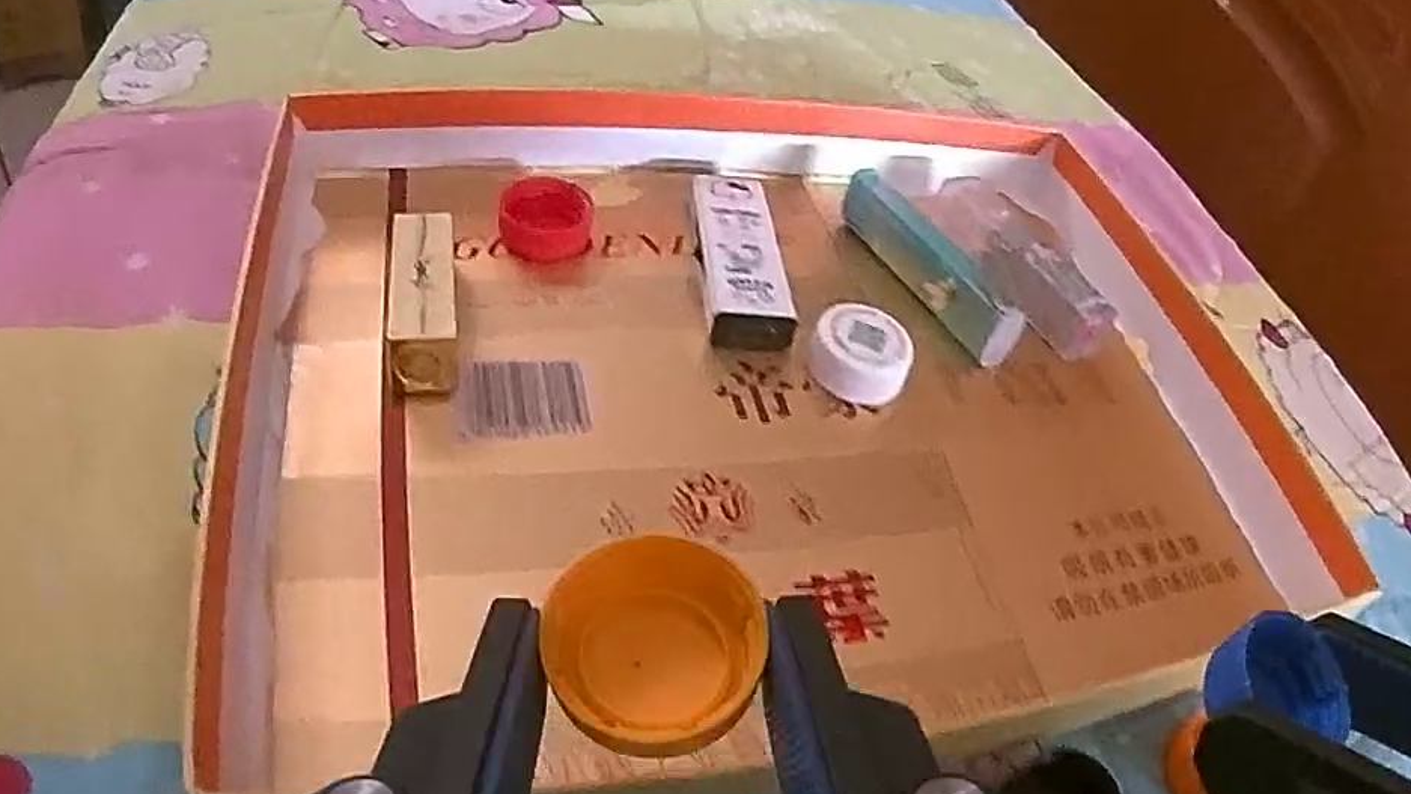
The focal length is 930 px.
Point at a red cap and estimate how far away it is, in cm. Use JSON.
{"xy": [545, 213], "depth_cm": 29.9}
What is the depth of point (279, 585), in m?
0.195
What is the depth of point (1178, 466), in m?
0.271
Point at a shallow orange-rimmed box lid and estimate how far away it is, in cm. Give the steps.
Location: (654, 627)
Edges: (654, 535), (654, 757)
Apparent span = 757 - 535 = 222 px
Real span ≈ 3.0 cm
Distance from the camera = focal length × real span / apparent span = 930 × 3.0 / 222 = 12.6 cm
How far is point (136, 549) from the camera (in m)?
0.194
